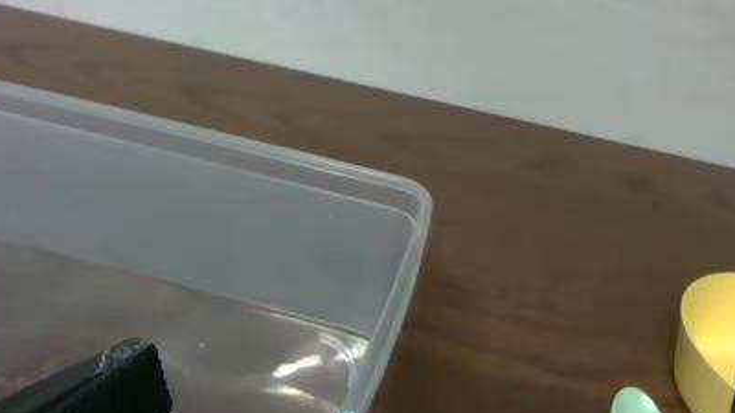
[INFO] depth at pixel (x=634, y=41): 51.1 cm
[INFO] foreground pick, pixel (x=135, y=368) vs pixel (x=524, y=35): Pixel (x=135, y=368)
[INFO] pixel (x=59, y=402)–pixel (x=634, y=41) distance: 54.5 cm
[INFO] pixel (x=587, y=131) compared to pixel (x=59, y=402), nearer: Pixel (x=59, y=402)
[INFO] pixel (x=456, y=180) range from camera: 48.6 cm
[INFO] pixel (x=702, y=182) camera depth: 52.4 cm
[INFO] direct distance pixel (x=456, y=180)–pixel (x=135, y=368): 40.9 cm
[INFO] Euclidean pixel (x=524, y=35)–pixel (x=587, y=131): 11.6 cm
